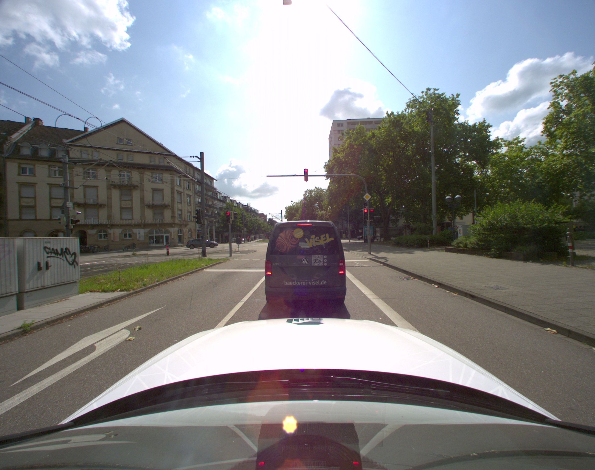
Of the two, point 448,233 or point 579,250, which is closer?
point 579,250

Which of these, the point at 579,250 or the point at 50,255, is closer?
the point at 50,255

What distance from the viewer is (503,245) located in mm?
9833

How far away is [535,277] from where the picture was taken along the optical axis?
20.0 ft

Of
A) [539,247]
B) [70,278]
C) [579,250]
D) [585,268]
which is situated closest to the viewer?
[70,278]

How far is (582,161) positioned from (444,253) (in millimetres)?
33954

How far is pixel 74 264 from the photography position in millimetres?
5498

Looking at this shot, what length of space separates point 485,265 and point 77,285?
1268cm

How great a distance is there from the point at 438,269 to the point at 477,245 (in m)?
5.16

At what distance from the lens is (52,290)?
5.01 metres

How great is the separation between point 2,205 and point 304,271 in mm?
56375

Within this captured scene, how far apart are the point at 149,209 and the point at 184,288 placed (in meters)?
45.2

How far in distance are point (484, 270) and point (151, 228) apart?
50.0 meters

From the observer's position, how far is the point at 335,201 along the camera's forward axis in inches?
1403

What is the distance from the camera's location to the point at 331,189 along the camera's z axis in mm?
35859

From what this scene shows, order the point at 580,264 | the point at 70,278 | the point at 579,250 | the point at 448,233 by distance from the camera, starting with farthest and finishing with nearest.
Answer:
the point at 448,233 > the point at 579,250 > the point at 580,264 > the point at 70,278

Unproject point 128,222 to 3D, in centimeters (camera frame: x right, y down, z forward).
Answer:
(-3214, -203, 4138)

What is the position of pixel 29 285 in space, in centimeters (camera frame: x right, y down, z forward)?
(-555, 103, 454)

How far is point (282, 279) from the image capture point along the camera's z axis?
402cm

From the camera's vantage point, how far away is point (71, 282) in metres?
5.41

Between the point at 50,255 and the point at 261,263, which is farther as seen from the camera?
the point at 261,263

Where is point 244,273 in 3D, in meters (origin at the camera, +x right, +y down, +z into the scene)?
(-2.27, 1.56, 8.76)

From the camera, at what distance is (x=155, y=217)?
43.5 meters
